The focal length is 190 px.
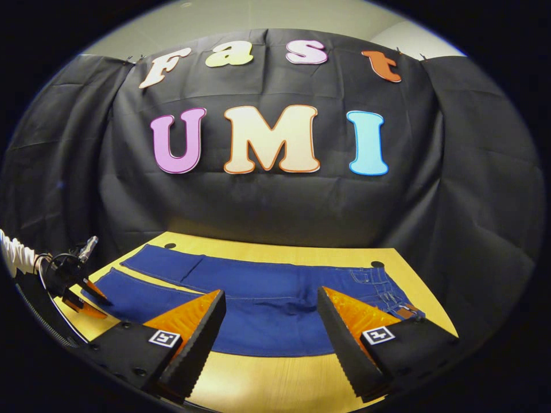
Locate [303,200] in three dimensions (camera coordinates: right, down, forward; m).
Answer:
(0.104, -0.026, 0.678)

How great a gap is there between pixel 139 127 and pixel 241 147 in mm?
556

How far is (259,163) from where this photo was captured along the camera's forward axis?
0.65m

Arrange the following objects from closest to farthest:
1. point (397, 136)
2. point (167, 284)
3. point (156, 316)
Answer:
point (156, 316), point (167, 284), point (397, 136)

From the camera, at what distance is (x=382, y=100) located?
0.55 metres

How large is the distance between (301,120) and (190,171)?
0.48 meters

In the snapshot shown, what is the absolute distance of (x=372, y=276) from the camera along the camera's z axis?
0.50 metres

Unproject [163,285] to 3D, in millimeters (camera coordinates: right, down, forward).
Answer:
(-330, 263, 417)

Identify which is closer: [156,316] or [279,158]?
[156,316]

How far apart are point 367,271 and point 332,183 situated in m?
0.38

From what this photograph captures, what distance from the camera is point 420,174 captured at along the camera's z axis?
60.9 centimetres

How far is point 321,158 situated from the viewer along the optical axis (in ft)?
2.07

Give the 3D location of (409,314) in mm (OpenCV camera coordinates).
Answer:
(354, 317, 297)

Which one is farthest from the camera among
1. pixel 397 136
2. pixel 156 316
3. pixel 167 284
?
pixel 397 136

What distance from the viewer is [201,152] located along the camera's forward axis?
2.128 feet

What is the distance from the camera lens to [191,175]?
2.213 ft

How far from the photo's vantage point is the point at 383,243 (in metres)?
0.70

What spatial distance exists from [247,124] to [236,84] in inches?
8.80

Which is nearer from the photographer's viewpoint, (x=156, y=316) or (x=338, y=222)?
(x=156, y=316)

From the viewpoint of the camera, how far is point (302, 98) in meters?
0.58

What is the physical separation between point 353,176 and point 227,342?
0.70 metres

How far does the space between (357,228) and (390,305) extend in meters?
0.40
